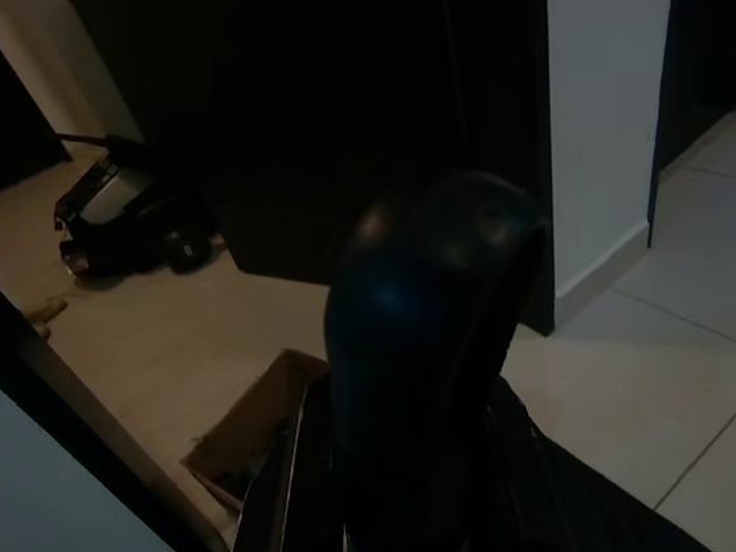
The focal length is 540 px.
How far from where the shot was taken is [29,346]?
1.839 feet

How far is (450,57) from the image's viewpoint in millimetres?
905

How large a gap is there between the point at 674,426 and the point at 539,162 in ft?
1.659

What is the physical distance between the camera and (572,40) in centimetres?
85.6

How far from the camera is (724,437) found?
887mm

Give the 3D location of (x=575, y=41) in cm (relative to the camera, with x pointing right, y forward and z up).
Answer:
(32.7, 86.1, 37.0)

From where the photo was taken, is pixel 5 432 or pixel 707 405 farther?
pixel 707 405

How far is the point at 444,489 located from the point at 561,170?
975 millimetres

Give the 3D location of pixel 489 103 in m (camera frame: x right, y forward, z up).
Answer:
(0.204, 0.920, 0.291)

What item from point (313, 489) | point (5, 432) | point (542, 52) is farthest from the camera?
point (542, 52)

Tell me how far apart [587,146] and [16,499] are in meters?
1.006

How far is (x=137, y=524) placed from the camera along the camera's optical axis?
69.0 cm

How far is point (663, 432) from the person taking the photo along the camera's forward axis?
915 mm

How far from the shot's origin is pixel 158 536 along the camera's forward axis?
2.353ft

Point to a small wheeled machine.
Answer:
[130, 216]

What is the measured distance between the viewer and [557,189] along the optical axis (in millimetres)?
977

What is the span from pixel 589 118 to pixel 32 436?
3.142ft

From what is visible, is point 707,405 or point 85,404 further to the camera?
point 707,405
